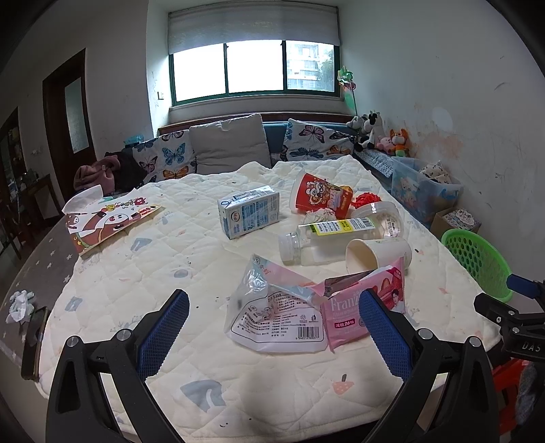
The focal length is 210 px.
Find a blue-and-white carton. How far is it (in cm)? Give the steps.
Location: (249, 213)
Endpoints: (245, 191), (256, 230)
Span in pixels = sqrt((256 - 245)**2 + (230 - 191)**2) = 41 px
Actual span ~ 7.3 cm
Distance = focal length * actual span / span in pixels = 210 * 7.3 / 41 = 37.4 cm
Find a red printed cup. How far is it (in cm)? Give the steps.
Location: (320, 197)
Endpoints: (292, 189), (349, 207)
Span in pixels = sqrt((349 - 292)**2 + (207 - 189)**2) = 60 px
Actual span ~ 11.5 cm
Distance = focal length * actual span / span in pixels = 210 * 11.5 / 60 = 40.2 cm
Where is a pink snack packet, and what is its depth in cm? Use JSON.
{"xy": [344, 312], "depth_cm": 19.6}
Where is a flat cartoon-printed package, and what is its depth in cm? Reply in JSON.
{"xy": [105, 221], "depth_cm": 41.3}
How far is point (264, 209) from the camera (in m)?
0.38
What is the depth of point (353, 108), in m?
1.78
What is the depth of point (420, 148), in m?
1.11
